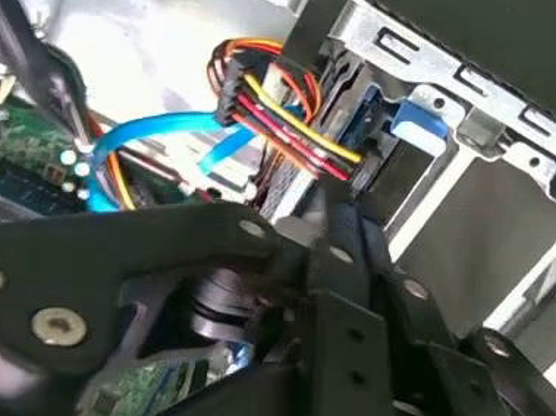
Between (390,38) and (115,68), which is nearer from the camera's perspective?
(390,38)

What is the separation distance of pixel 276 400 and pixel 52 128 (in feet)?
0.96

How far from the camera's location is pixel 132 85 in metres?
0.34

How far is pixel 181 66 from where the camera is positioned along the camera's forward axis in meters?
0.33

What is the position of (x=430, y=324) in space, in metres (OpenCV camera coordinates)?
(0.031, 0.023, 0.114)

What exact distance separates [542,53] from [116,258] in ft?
0.39

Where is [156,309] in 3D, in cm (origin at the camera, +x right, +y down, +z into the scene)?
(-2.0, 1.7, 9.8)

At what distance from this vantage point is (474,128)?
0.18 m

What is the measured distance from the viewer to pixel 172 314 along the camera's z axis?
10.4 centimetres

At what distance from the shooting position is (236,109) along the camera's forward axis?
0.19 metres

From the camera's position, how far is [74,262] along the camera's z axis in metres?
0.08

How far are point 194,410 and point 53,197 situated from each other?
295 millimetres

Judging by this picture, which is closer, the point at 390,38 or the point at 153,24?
the point at 390,38

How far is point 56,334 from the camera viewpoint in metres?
0.07

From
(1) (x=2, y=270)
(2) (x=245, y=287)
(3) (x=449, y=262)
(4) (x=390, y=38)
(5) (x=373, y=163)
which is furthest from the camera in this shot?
(3) (x=449, y=262)

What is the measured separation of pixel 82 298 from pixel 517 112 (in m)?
0.13

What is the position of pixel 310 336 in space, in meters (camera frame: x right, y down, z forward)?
(0.005, 0.020, 0.088)

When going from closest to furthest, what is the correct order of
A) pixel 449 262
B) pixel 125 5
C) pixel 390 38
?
pixel 390 38, pixel 449 262, pixel 125 5

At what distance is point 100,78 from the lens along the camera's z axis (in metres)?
0.34

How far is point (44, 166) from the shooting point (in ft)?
1.12

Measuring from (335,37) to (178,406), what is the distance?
0.11 meters

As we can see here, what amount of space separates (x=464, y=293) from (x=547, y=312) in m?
0.08

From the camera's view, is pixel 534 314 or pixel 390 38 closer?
pixel 390 38
